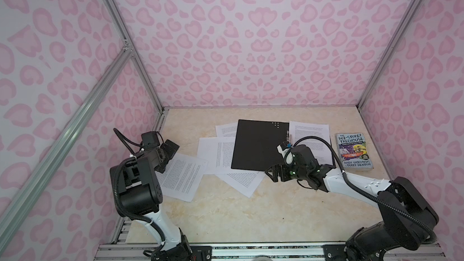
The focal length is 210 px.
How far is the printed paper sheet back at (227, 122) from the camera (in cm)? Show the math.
Physical size ≈ 11.3 cm
Edge pixels: (217, 122), (237, 122)
Apparent size = 237 − 217 = 20 px
Depth = focal length × physical size / apparent size = 210 × 11.3 / 20 = 118.7 cm
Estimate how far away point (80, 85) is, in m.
0.704
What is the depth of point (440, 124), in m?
0.764
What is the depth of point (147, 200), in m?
0.497
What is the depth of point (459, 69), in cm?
69.1
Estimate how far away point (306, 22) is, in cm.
90.5
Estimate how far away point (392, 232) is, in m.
0.470
